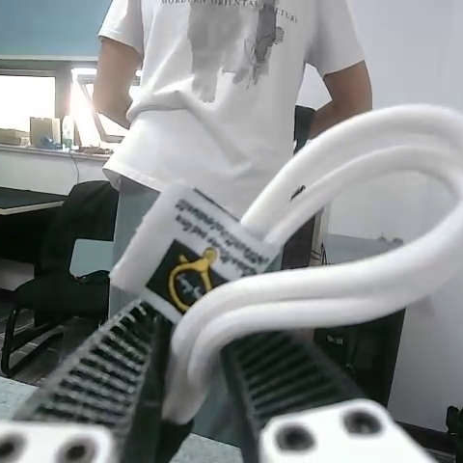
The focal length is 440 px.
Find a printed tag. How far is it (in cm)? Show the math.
Location: (189, 248)
Endpoints: (159, 310), (226, 212)
Span in the image = sqrt((226 - 159)^2 + (310 - 212)^2) = 119 px
Real span: about 2.9 cm
Depth = focal length * real span / span in the image = 440 * 2.9 / 119 = 10.7 cm
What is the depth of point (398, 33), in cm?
157.9
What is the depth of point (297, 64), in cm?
78.3
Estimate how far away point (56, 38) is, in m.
2.238
